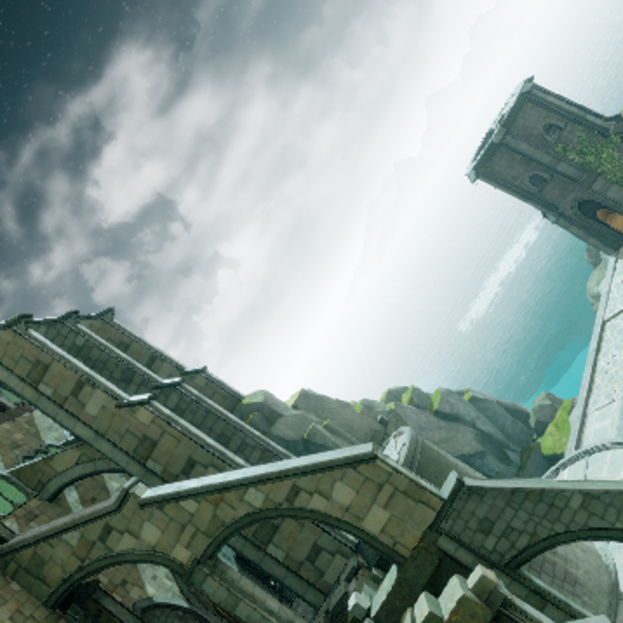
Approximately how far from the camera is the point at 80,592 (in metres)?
17.7

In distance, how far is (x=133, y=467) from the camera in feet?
70.6

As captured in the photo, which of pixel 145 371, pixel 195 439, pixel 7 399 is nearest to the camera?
pixel 195 439

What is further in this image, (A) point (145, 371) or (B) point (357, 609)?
(A) point (145, 371)

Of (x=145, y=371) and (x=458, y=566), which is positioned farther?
(x=145, y=371)

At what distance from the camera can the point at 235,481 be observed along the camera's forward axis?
1701cm

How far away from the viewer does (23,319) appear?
21.6 metres

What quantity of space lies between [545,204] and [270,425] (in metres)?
22.2

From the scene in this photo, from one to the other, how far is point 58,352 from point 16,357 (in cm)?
178

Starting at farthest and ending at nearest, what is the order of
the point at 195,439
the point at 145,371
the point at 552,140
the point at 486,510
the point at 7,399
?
1. the point at 552,140
2. the point at 7,399
3. the point at 145,371
4. the point at 195,439
5. the point at 486,510

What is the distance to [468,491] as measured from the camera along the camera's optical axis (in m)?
16.8

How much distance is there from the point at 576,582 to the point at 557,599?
5.80 m

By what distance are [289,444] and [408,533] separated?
11.5 metres

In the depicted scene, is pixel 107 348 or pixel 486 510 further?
pixel 107 348

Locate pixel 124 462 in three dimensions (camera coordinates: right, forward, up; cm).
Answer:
(-731, 2154, -570)

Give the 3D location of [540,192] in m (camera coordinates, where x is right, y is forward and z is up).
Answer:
(13.91, 36.01, 7.60)

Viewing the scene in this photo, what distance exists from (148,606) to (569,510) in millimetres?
14034

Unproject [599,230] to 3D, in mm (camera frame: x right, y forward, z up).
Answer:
(17288, 36300, 5211)

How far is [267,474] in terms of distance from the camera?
1696 centimetres

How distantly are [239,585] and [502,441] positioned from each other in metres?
20.6

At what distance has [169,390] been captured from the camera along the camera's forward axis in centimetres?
2573

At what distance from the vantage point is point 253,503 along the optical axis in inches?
674

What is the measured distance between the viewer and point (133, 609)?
19.8 m
